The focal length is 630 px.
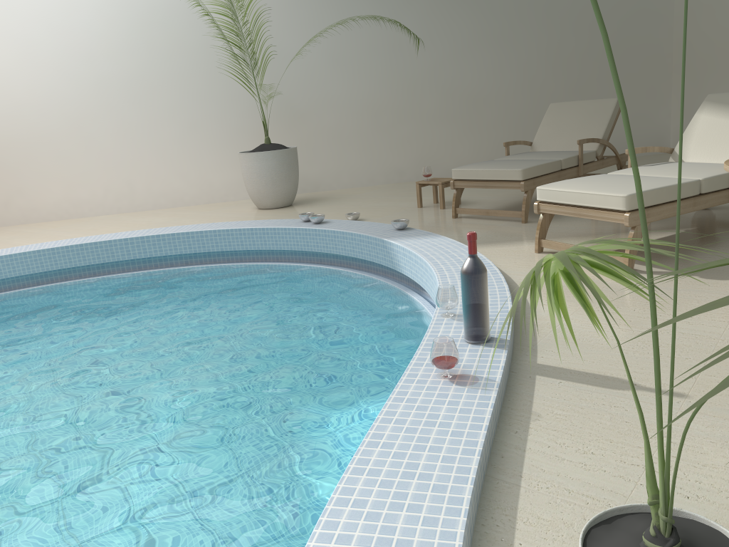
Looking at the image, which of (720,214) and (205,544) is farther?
(720,214)

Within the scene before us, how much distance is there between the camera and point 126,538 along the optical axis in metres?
2.05

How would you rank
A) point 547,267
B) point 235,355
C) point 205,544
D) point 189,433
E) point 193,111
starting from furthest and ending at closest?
point 193,111 → point 235,355 → point 189,433 → point 205,544 → point 547,267

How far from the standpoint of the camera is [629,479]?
1.67 metres

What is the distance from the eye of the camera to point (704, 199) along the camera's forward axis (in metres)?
3.66

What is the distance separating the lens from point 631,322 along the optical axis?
9.03 ft

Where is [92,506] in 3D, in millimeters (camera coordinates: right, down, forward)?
(-967, 826, 2243)

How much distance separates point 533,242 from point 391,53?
4405 millimetres

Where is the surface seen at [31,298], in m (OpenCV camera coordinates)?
(-2.75, 0.21, 5.22)

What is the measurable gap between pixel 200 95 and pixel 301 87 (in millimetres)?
1237

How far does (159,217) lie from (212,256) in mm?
1797

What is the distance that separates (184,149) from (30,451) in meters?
5.72

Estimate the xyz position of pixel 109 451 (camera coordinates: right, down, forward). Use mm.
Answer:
(-1054, 736, 2615)

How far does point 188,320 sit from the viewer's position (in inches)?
167

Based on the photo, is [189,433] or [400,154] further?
[400,154]

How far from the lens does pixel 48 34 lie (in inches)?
289

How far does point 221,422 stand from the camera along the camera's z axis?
2.77 metres

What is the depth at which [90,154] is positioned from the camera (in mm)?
7735

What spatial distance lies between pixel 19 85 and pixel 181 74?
6.14 feet

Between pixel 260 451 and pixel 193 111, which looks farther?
pixel 193 111

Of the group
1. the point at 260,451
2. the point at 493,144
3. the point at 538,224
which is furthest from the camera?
the point at 493,144

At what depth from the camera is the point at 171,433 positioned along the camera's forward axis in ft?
8.90

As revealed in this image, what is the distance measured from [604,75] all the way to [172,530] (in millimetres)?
8017
